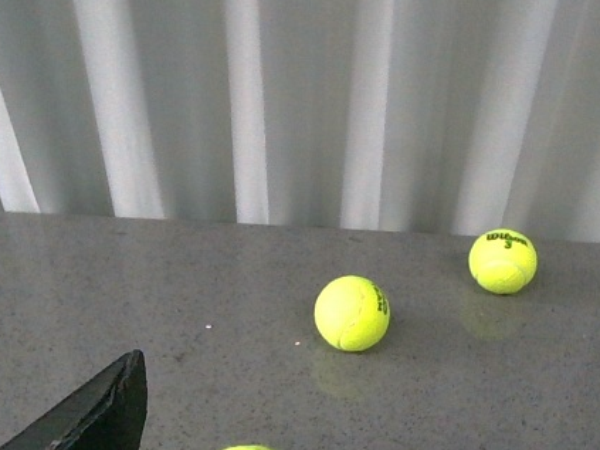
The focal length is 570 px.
point x=356, y=90 distance from viewpoint ... 634mm.
point x=324, y=381/point x=439, y=313 closer to camera ... Point x=324, y=381.
depth gap point x=416, y=46 vs point x=297, y=349 ... 94mm.
